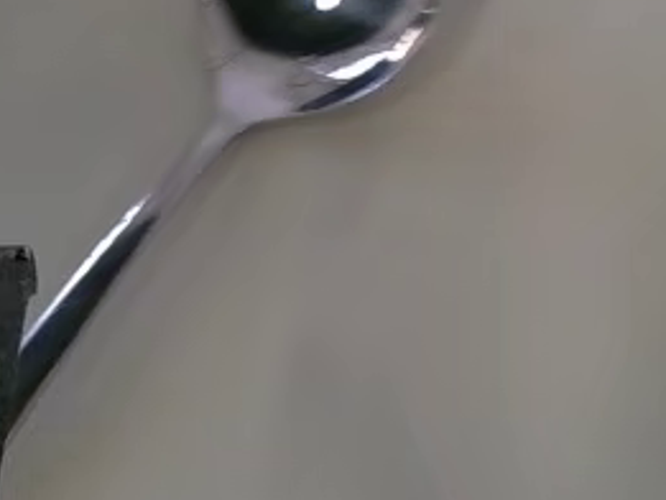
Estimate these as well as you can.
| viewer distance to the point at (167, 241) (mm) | 168 |
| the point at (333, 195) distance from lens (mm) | 175 |
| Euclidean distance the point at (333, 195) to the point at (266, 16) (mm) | 34 |
